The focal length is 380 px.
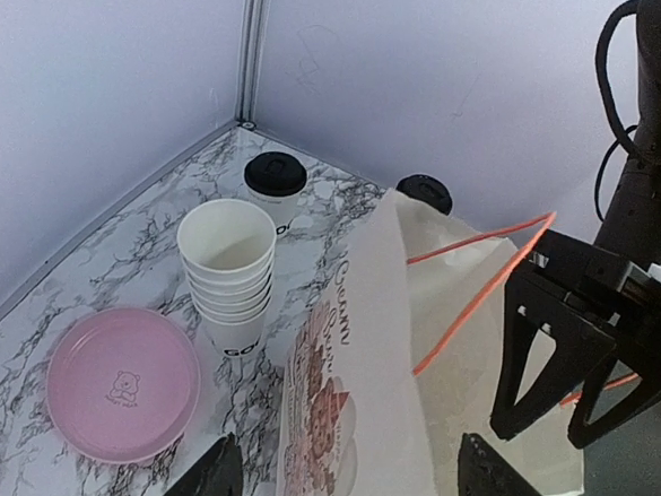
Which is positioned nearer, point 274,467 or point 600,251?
point 600,251

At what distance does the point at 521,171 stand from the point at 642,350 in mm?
591

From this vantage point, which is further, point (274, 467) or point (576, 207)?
point (576, 207)

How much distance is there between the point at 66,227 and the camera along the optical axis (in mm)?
516

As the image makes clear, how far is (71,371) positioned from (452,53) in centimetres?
74.9

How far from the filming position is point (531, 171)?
0.643m

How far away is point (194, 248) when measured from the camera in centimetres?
34.2

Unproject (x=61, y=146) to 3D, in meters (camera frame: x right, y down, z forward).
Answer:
(-0.390, -0.149, 0.446)

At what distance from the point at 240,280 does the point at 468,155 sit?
0.543 m

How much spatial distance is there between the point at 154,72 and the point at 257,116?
0.329 metres

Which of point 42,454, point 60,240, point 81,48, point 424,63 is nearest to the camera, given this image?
point 42,454

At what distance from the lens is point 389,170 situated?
787 millimetres

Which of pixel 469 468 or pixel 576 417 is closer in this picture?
pixel 469 468

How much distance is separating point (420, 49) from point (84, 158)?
59.0 centimetres

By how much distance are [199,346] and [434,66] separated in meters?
0.591

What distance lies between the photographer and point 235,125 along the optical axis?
0.820 m

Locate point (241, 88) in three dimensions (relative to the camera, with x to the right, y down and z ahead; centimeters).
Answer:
(-20.2, -35.7, 79.3)

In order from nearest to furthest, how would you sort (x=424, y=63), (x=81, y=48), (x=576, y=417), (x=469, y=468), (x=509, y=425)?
(x=469, y=468) < (x=509, y=425) < (x=576, y=417) < (x=81, y=48) < (x=424, y=63)

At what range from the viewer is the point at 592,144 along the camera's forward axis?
55.1 centimetres

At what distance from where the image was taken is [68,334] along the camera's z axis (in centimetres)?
39.2

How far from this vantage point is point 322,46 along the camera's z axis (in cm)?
68.2

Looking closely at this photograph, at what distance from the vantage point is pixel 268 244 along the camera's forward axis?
34.5 centimetres

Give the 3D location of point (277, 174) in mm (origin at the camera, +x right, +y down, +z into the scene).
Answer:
(-73, -101, 516)
